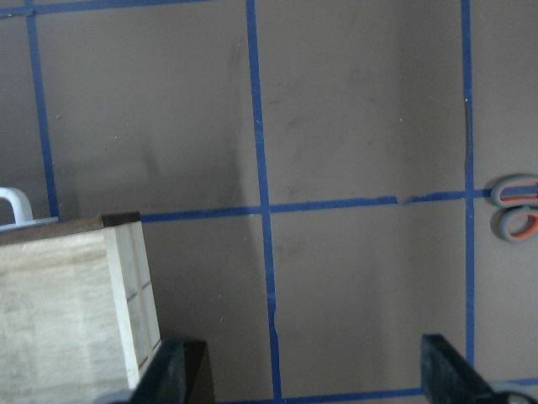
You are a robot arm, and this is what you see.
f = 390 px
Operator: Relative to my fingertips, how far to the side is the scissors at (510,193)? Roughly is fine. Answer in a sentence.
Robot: To be in line with the scissors at (510,193), the fingertips should slide 0.27m to the right.
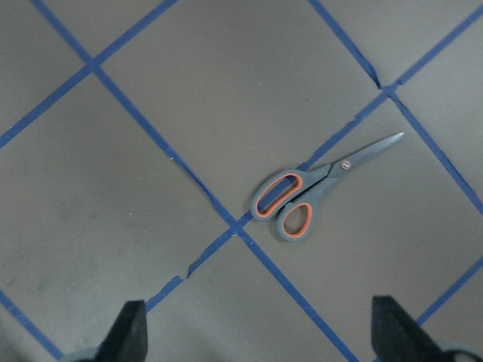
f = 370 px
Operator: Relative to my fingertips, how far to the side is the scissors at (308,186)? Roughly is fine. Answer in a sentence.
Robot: To be in line with the scissors at (308,186), the fingertips should slide 0.08m to the right.
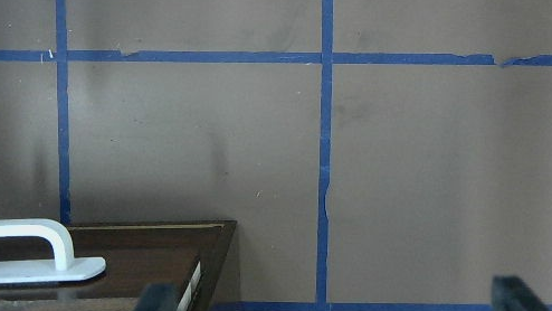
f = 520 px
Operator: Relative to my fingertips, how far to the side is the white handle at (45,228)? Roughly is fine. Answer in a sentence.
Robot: To be in line with the white handle at (45,228), the fingertips should slide 0.19m to the left.
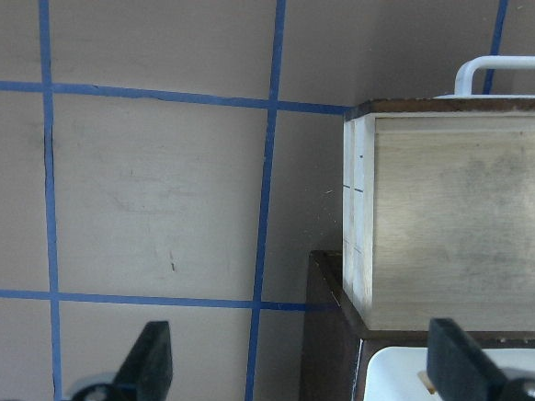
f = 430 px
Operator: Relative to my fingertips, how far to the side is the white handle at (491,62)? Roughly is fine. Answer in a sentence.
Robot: To be in line with the white handle at (491,62), the fingertips should slide 0.16m to the right.
